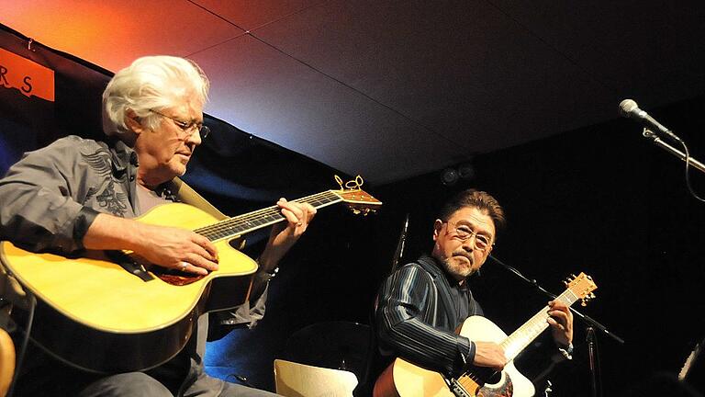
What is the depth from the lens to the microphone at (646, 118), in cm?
281.8
